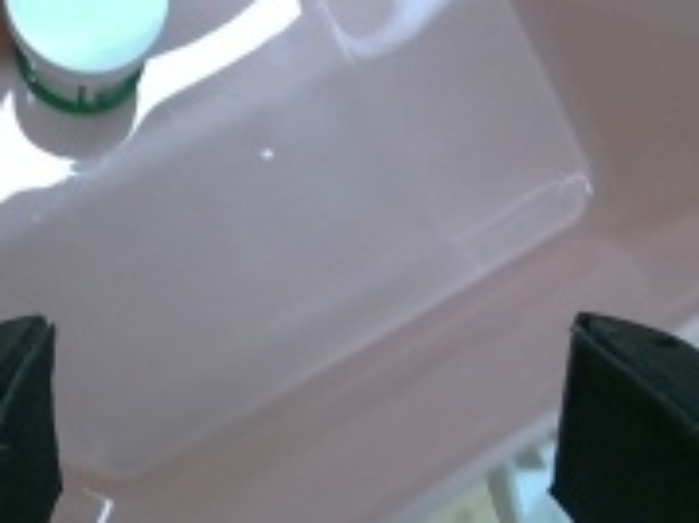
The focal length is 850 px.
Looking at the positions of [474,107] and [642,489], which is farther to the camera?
[474,107]

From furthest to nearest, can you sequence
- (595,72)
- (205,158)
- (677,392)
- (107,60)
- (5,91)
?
(595,72) → (205,158) → (5,91) → (107,60) → (677,392)

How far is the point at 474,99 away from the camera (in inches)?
11.87

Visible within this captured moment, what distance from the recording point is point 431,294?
0.29 meters

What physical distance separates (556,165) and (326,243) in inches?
3.48

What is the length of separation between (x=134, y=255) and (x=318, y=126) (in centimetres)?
7.4

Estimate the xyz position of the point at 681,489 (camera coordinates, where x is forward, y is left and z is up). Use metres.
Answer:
(0.083, -0.031, -0.021)

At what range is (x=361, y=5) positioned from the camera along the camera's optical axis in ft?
0.95

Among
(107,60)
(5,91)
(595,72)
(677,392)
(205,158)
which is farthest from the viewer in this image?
(595,72)

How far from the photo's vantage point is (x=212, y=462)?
258 millimetres

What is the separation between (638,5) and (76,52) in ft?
0.55

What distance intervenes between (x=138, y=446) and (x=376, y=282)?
9.4cm

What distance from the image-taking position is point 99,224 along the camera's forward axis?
0.26 m

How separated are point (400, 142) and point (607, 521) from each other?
0.21m

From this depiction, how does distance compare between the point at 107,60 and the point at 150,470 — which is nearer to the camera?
the point at 107,60

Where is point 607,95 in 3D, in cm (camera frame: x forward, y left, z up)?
(29.6, -8.3, 5.4)

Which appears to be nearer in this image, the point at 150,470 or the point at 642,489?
the point at 642,489

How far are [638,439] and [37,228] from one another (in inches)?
7.98

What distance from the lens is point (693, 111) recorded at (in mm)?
269

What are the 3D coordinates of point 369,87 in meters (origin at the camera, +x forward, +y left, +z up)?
(0.289, -0.005, 0.057)

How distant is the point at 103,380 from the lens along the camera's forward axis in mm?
252

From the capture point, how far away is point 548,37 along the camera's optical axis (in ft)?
1.00

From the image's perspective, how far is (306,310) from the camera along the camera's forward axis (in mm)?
276
